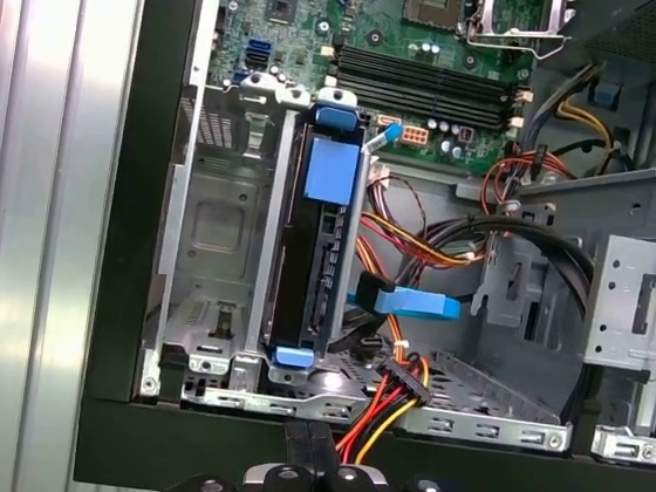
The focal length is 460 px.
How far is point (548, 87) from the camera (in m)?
0.36
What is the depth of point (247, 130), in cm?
26.2
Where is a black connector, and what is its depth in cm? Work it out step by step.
Location: (390, 367)
Opposite edges: (382, 362), (428, 401)
Size in the image = √((428 − 382)² + (401 − 362)²) = 60 px
True size ≈ 2.4 cm
Depth = focal length × true size / size in the image = 460 × 2.4 / 60 = 18.4 cm
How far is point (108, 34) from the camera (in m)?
0.34
